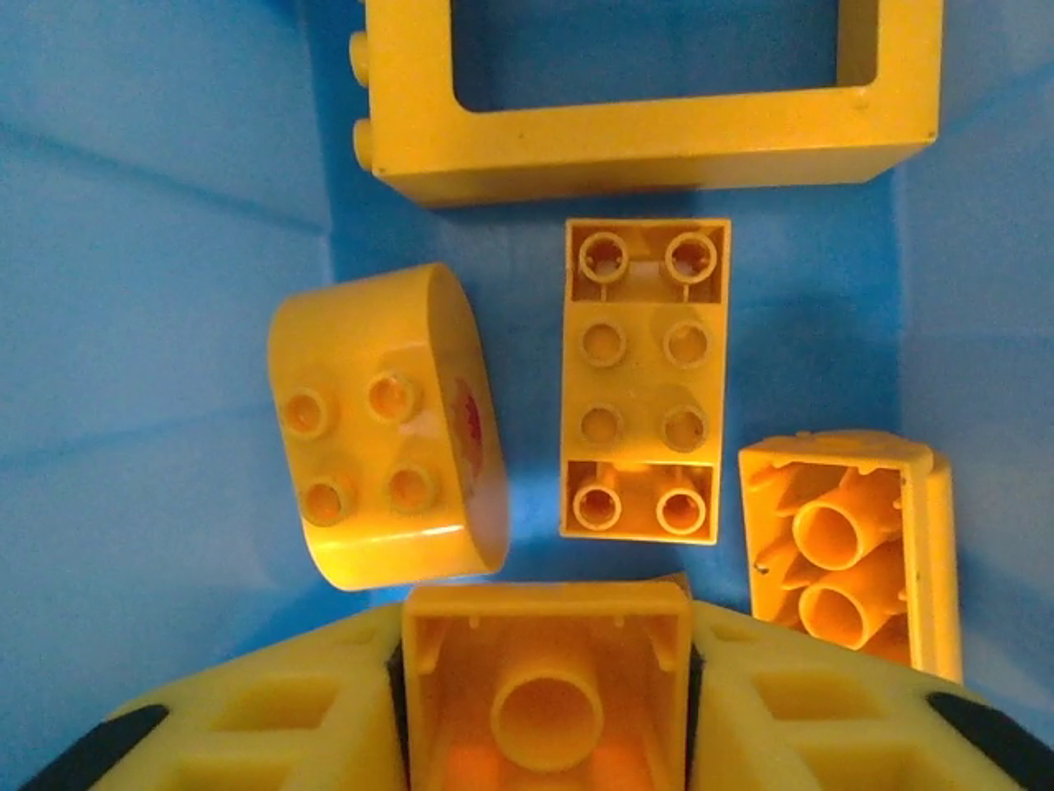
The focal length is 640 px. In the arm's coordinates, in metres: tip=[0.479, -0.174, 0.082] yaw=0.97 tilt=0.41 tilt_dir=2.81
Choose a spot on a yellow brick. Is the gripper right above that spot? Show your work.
Yellow brick: at (544, 717)
Where the gripper would land: (544, 631)
Offset right in the picture: about 0.002 m
Offset up in the picture: about -0.003 m
Picture right, in the arm's axes = (cos(yaw), sin(yaw)) = (cos(0.97), sin(0.97)) = (0.565, 0.825)
Picture up, in the arm's axes = (-sin(yaw), cos(yaw)) = (-0.825, 0.565)
Move = offset right * picture right + offset up * picture up = 0.002 * (0.565, 0.825) + (-0.003) * (-0.825, 0.565) = (0.004, 0.000) m
Goal = tip + move = (0.479, -0.174) + (0.004, 0.000) = (0.483, -0.174) m
Distance to move = sqrt(0.004^2 + 0.000^2) = 0.004 m
Lined up (within 0.02 m)? 0.004 < 0.02, so yes
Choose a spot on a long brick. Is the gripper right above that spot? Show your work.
Long brick: at (644, 378)
Where the gripper would land: (544, 631)
Offset right in the picture: about 0.016 m
Offset up in the picture: about 0.037 m
Picture right, in the arm's axes = (cos(yaw), sin(yaw)) = (cos(0.97), sin(0.97)) = (0.565, 0.825)
Picture up, in the arm's axes = (-sin(yaw), cos(yaw)) = (-0.825, 0.565)
Move = offset right * picture right + offset up * picture up = 0.016 * (0.565, 0.825) + 0.037 * (-0.825, 0.565) = (-0.021, 0.034) m
Goal = tip + move = (0.479, -0.174) + (-0.021, 0.034) = (0.458, -0.140) m
Distance to move = sqrt((-0.021)^2 + 0.034^2) = 0.040 m
Lined up (within 0.02 m)? 0.040 >= 0.02, so no
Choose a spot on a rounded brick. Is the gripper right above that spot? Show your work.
Rounded brick: at (387, 429)
Where the gripper would land: (544, 631)
Offset right in the picture: about -0.029 m
Offset up in the picture: about 0.028 m
Picture right, in the arm's axes = (cos(yaw), sin(yaw)) = (cos(0.97), sin(0.97)) = (0.565, 0.825)
Picture up, in the arm's axes = (-sin(yaw), cos(yaw)) = (-0.825, 0.565)
Move = offset right * picture right + offset up * picture up = -0.029 * (0.565, 0.825) + 0.028 * (-0.825, 0.565) = (-0.039, -0.008) m
Goal = tip + move = (0.479, -0.174) + (-0.039, -0.008) = (0.440, -0.182) m
Distance to move = sqrt((-0.039)^2 + (-0.008)^2) = 0.040 m
Lined up (within 0.02 m)? 0.040 >= 0.02, so no
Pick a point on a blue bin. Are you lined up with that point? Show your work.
Blue bin: at (149, 248)
Where the gripper would land: (544, 631)
Offset right in the picture: about -0.059 m
Offset up in the picture: about 0.058 m
Picture right, in the arm's axes = (cos(yaw), sin(yaw)) = (cos(0.97), sin(0.97)) = (0.565, 0.825)
Picture up, in the arm's axes = (-sin(yaw), cos(yaw)) = (-0.825, 0.565)
Move = offset right * picture right + offset up * picture up = -0.059 * (0.565, 0.825) + 0.058 * (-0.825, 0.565) = (-0.081, -0.016) m
Goal = tip + move = (0.479, -0.174) + (-0.081, -0.016) = (0.398, -0.190) m
Distance to move = sqrt((-0.081)^2 + (-0.016)^2) = 0.083 m
Lined up (within 0.02 m)? 0.083 >= 0.02, so no
